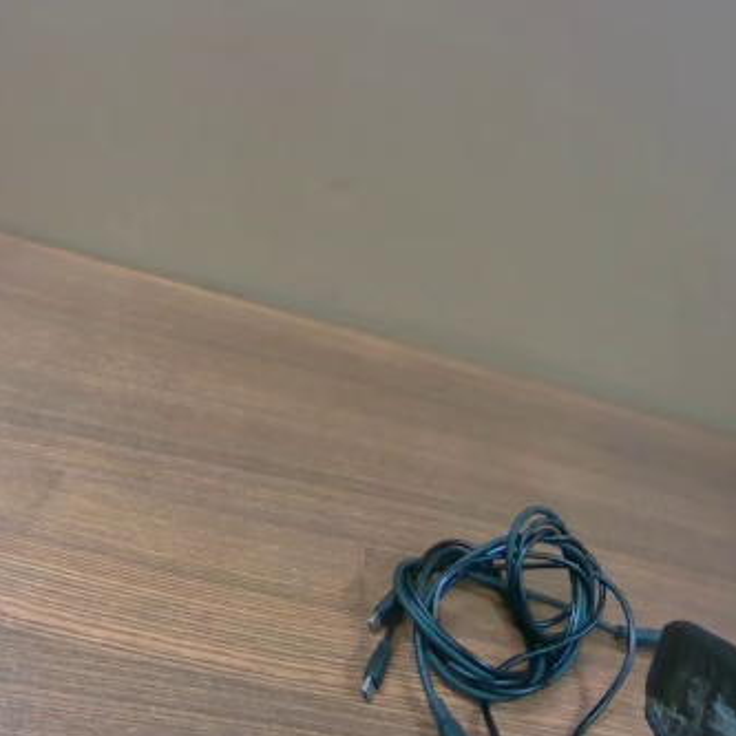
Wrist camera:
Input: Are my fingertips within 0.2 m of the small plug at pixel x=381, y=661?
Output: nope
